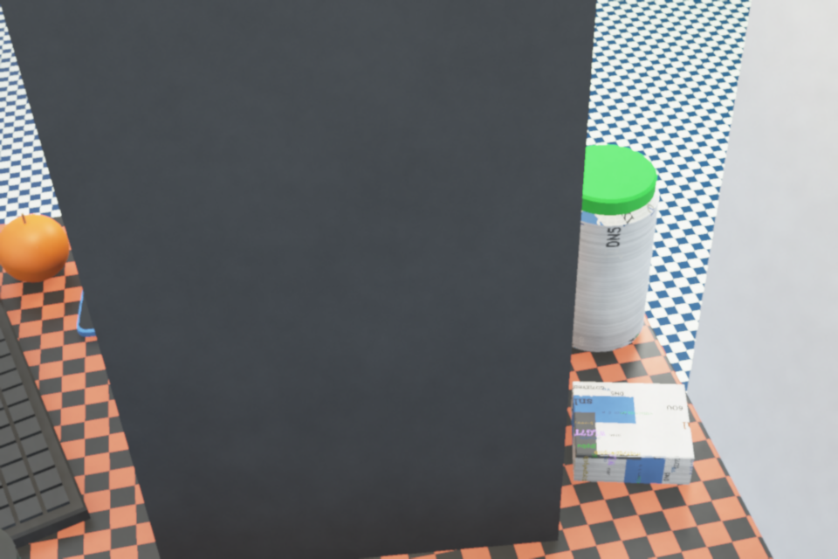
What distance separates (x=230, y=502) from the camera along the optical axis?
757 millimetres

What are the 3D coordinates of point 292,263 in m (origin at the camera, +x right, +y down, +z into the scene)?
(-0.067, -0.009, 0.634)

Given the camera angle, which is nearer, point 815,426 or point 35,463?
point 35,463

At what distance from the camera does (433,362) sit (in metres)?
0.69

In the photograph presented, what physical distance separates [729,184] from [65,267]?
2.209 ft

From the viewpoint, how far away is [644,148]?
248.5 centimetres

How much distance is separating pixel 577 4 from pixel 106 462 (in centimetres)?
52.0

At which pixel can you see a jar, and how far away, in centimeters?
(614, 247), 87.2 centimeters

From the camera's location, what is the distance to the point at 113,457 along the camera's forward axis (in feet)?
2.90

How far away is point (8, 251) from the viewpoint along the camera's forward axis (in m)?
1.00

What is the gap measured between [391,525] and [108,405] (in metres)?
0.27

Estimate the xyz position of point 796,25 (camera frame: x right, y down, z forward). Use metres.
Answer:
(0.333, -0.223, 1.049)

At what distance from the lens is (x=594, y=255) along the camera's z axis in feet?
2.88

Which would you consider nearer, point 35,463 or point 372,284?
point 372,284

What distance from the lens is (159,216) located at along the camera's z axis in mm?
606

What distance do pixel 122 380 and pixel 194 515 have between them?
128mm

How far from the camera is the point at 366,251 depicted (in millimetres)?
633

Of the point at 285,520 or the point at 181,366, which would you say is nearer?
the point at 181,366
